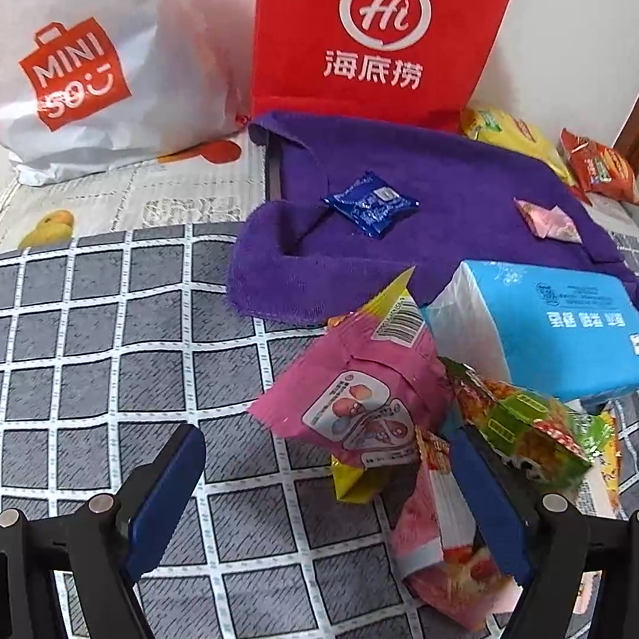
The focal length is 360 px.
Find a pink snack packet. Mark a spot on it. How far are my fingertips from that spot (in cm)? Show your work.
Where the fingertips would meet: pixel (326, 426), depth ≈ 13.1 cm
Pink snack packet: pixel (358, 395), depth ≈ 12.3 cm
Forward = object depth - fingertip depth = 12.3 - 13.1 = -0.8 cm
Right of the fingertips ≈ 1.1 cm
Down from the fingertips ≈ -1.3 cm
Straight-line distance = sqrt(forward^2 + right^2 + down^2) = sqrt((-0.8)^2 + 1.1^2 + (-1.3)^2) = 1.9 cm
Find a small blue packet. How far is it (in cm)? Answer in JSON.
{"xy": [371, 204], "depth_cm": 25.3}
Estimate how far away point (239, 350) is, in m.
0.197
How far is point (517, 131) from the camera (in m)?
0.372
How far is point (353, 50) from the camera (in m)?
0.258
